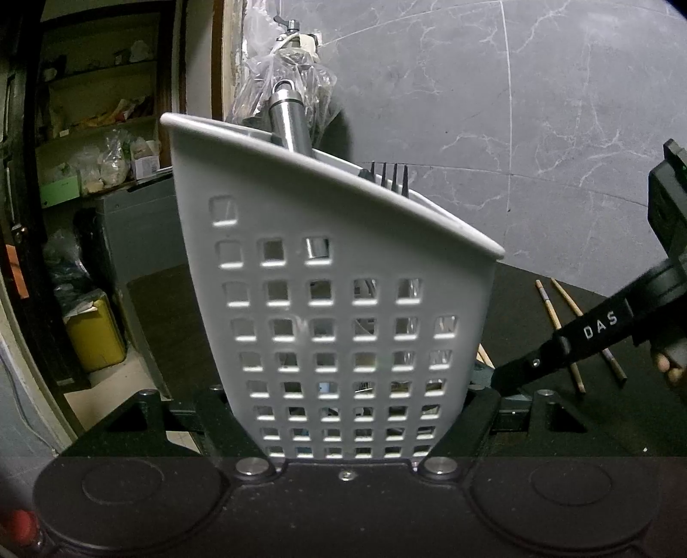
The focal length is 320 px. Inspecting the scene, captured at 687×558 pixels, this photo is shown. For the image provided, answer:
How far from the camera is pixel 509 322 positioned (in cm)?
31.0

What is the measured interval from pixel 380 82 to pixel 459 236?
1.980 feet

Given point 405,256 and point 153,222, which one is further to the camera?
point 153,222

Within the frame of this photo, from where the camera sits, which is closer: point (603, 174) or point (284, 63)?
point (603, 174)

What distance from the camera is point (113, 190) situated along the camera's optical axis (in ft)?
4.544

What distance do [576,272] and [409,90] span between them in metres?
0.412

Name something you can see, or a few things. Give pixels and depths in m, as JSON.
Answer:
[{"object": "utensil basket", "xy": [344, 301], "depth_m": 0.073}]

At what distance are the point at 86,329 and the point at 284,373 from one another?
1.599 metres

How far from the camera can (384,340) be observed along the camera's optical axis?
0.078 metres

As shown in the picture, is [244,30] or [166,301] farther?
[244,30]

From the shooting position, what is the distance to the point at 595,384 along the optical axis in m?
0.205

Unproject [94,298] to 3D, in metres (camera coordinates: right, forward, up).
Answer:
(-1.161, 1.168, -0.015)

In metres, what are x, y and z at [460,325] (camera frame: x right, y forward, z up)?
(0.028, 0.074, -0.007)

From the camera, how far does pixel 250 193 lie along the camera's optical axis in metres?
0.061

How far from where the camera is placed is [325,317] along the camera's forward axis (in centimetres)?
7.5

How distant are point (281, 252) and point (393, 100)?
57.8cm

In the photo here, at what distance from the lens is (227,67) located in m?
0.641

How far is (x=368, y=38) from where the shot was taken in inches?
19.33
